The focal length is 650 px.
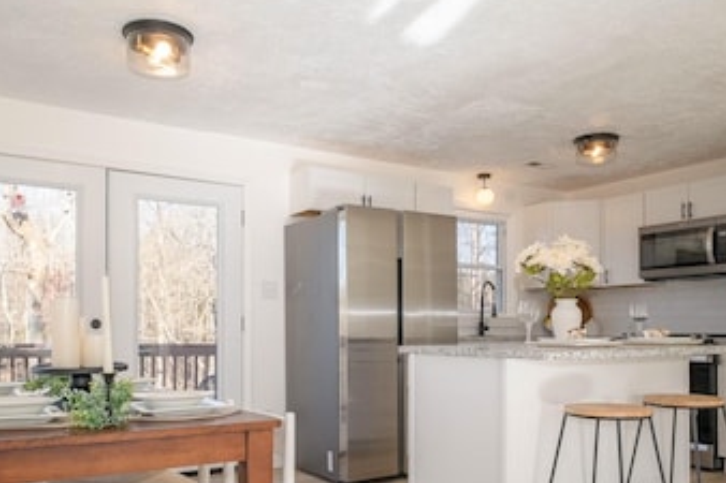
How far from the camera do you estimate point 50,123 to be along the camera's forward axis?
13.3 ft

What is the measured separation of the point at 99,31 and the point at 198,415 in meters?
2.12

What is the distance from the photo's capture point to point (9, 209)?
3.91 meters

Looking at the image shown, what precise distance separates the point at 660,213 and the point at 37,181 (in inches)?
179

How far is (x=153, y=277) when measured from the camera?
14.1ft

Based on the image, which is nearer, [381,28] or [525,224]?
[381,28]

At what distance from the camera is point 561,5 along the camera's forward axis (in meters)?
2.77

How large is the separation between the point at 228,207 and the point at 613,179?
3505mm

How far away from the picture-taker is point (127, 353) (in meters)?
4.13

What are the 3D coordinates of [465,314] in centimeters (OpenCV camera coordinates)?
(88, 64, 551)

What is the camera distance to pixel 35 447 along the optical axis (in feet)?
4.43

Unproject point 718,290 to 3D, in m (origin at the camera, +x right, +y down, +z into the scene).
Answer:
(2.90, 0.42, 5.24)

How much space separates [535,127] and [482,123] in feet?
1.24

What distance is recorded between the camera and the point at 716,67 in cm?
343

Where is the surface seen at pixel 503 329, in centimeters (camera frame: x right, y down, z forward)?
(123, 78, 557)

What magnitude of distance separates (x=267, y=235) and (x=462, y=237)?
1887mm

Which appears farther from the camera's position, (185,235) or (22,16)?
(185,235)

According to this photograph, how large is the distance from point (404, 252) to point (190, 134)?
65.5 inches

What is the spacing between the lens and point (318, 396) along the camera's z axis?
431 centimetres

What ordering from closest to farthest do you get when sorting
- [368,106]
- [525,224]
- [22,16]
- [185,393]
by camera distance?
[185,393]
[22,16]
[368,106]
[525,224]

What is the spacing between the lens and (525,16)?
9.40ft

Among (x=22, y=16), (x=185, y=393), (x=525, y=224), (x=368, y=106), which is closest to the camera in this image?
(x=185, y=393)

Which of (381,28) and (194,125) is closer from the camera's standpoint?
(381,28)
